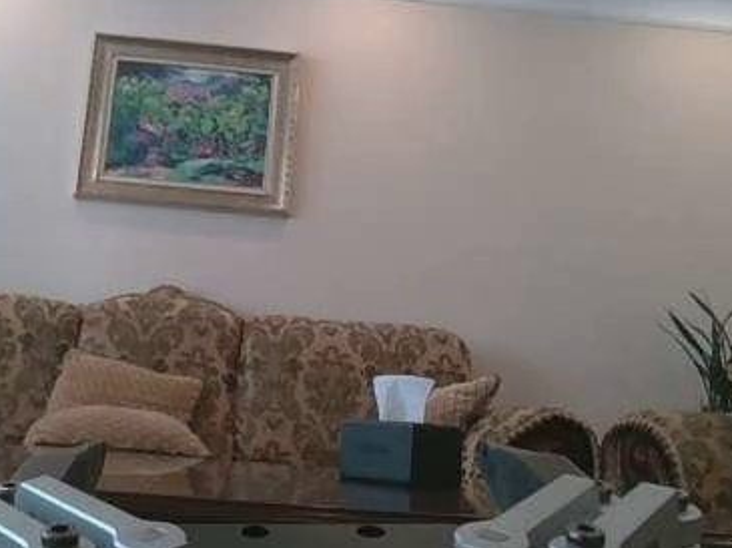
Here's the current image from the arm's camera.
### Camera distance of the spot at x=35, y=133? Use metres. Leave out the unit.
2.778

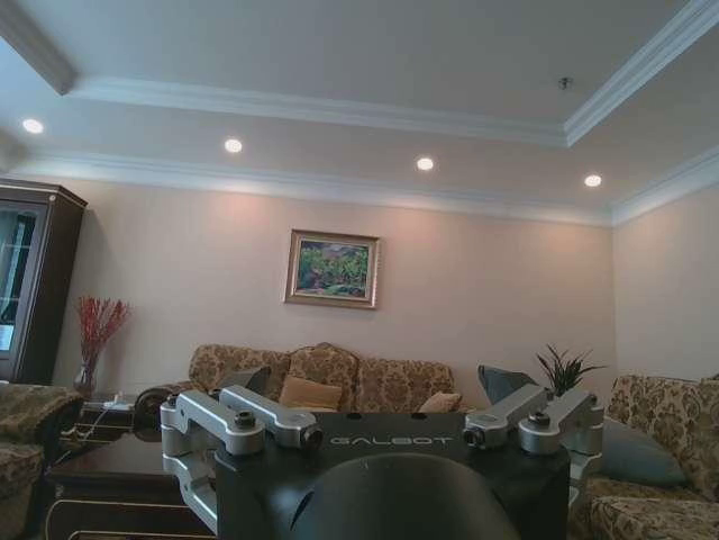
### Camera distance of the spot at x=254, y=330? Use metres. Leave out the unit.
3.660

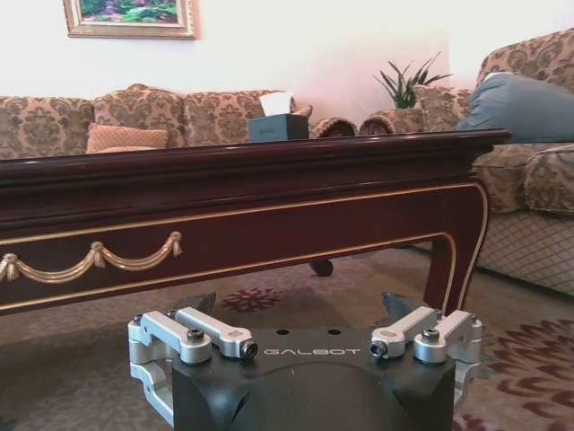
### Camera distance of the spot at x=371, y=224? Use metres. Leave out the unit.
0.634

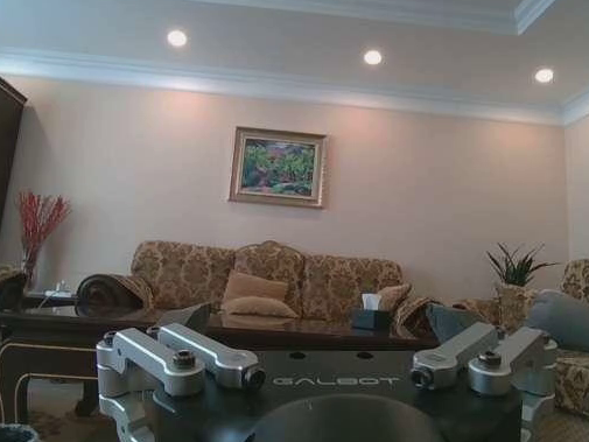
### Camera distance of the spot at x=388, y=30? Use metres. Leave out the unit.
3.170

